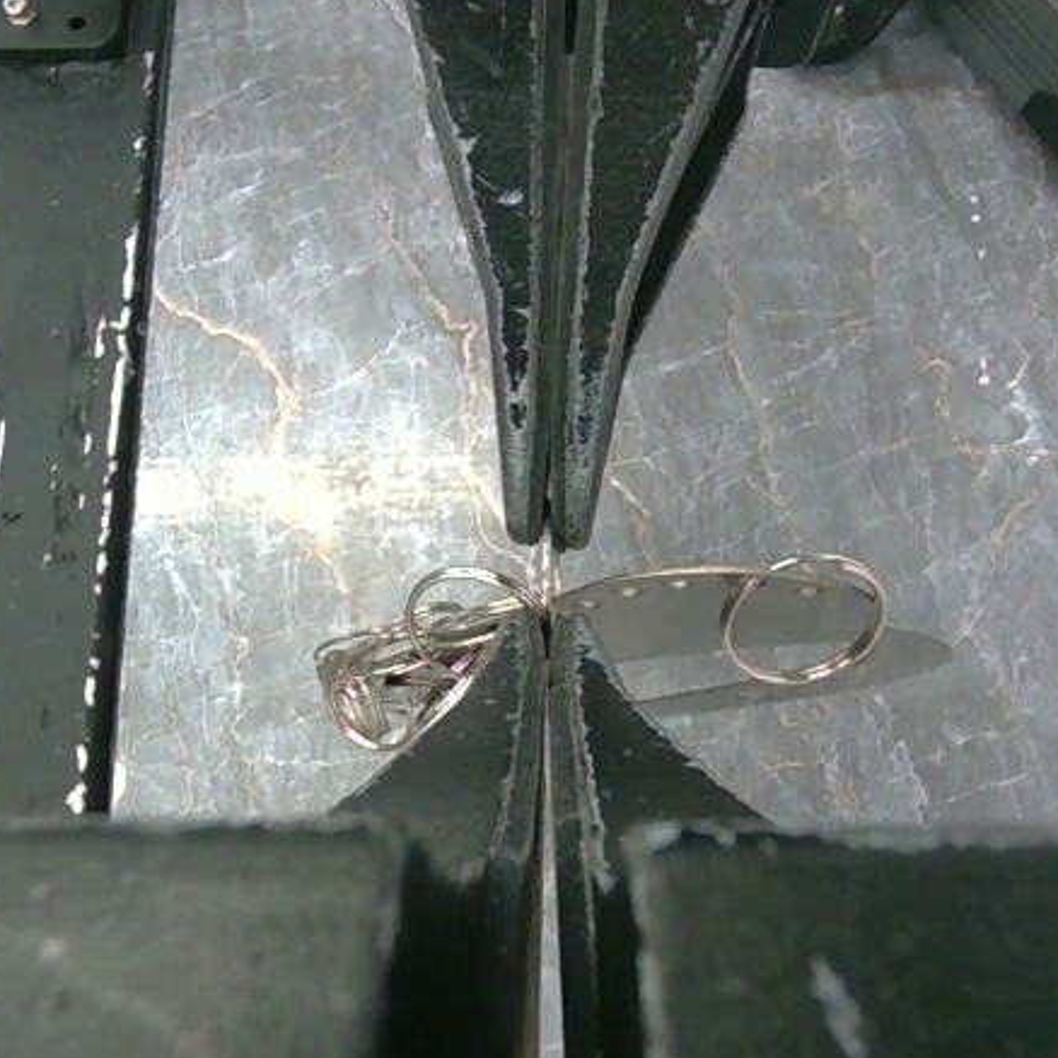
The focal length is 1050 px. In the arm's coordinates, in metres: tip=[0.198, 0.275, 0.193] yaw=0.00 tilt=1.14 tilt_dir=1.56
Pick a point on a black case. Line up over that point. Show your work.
Black case: pixel (1022, 6)
Going straight down, the gripper lands at: (543, 714)
Error right in the picture ~ 0.151 m
Error up in the picture ~ 0.220 m
Picture right, in the arm's axes = (cos(yaw), sin(yaw)) = (cos(0.00), sin(0.00)) = (1.000, 0.000)
Picture up, in the arm's axes = (-sin(yaw), cos(yaw)) = (0.000, 1.000)
Move = error right * picture right + error up * picture up = 0.151 * (1.000, 0.000) + 0.220 * (0.000, 1.000) = (0.151, 0.220) m
Goal = tip + move = (0.198, 0.275) + (0.151, 0.220) = (0.349, 0.495) m
Length of the move = sqrt(0.151**2 + 0.220**2) = 0.267 m
Lined up already (within 0.02 m)? 0.267 >= 0.02, so no
